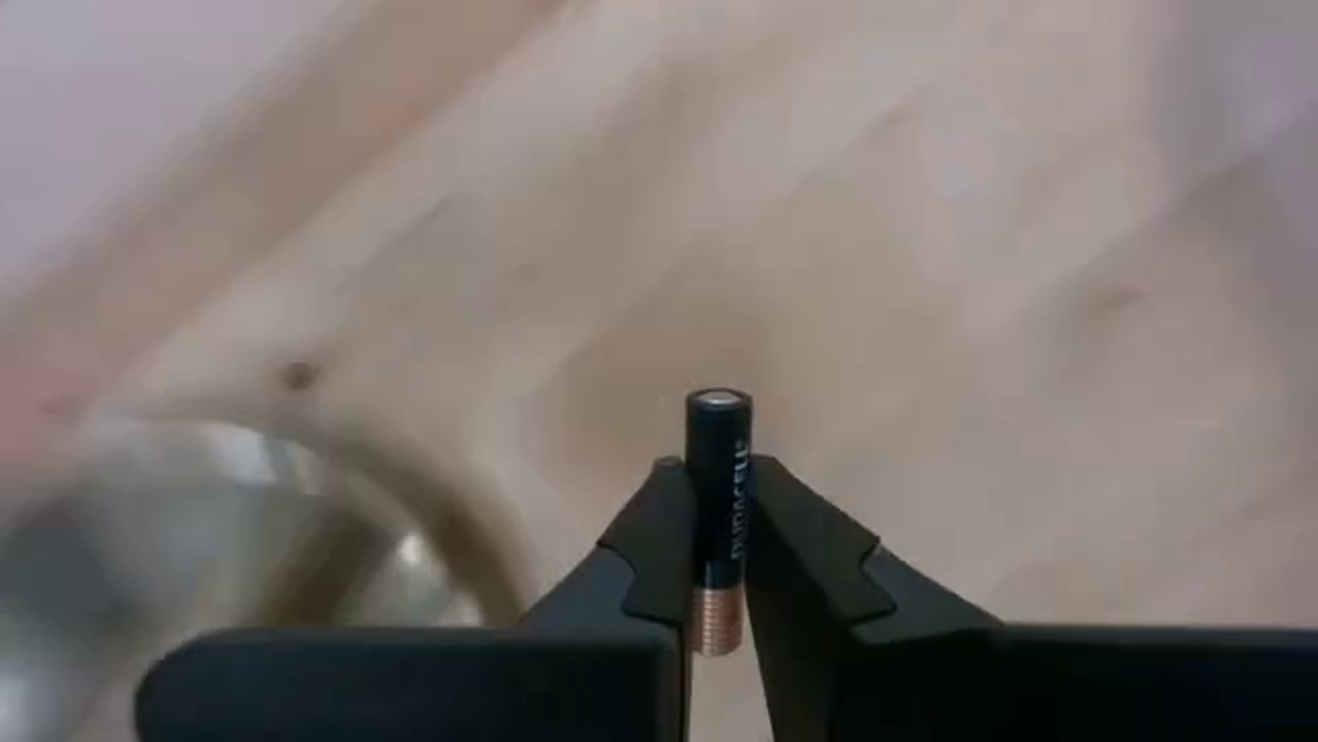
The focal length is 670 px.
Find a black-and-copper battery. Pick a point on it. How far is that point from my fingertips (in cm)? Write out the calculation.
Where the fingertips would meet: at (725, 493), depth: about 11.0 cm
Black-and-copper battery: at (715, 405), depth: about 9.1 cm
Ahead = object depth - fingertip depth = 9.1 - 11.0 = -1.9 cm
Right of the fingertips: about -0.3 cm
Down from the fingertips: about -1.5 cm
Straight-line distance = sqrt(ahead^2 + right^2 + down^2) = sqrt((-1.9)^2 + (-0.3)^2 + (-1.5)^2) = 2.4 cm
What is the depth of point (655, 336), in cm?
11.9
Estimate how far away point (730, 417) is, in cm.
9.1
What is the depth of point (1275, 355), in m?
0.126
